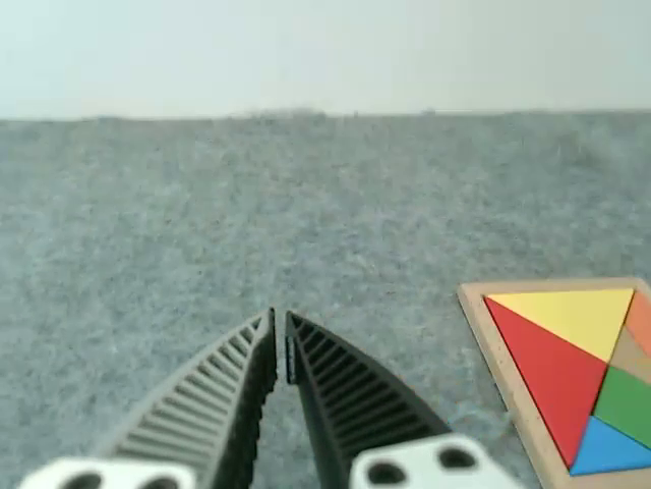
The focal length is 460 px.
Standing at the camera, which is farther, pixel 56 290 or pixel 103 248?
pixel 103 248

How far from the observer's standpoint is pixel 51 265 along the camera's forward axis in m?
0.260

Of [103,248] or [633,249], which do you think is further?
[633,249]

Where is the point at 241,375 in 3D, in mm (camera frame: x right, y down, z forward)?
(-17, 27, 95)

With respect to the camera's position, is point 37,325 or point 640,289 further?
point 640,289

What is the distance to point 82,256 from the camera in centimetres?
26.7

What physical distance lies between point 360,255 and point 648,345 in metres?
0.160

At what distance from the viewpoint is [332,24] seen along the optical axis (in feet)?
1.291

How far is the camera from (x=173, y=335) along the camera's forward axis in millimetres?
235

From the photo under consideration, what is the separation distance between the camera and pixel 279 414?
0.209 meters

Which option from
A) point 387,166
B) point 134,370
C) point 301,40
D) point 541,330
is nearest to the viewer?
point 134,370

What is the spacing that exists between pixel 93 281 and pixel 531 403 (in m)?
0.233

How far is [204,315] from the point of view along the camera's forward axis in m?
0.245

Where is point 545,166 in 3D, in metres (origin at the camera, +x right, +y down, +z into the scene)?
(0.178, -0.063, 0.370)

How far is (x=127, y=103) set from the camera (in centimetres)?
42.5

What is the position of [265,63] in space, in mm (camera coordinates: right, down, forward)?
(-51, -161, 410)

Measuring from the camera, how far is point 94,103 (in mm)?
424

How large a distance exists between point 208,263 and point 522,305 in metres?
0.180

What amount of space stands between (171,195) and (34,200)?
0.085 meters

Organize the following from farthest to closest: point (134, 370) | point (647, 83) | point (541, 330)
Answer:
point (647, 83) > point (541, 330) > point (134, 370)

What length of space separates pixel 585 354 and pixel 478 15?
29.8 centimetres

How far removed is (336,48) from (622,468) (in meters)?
0.359

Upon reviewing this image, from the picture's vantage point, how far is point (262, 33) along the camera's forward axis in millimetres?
394
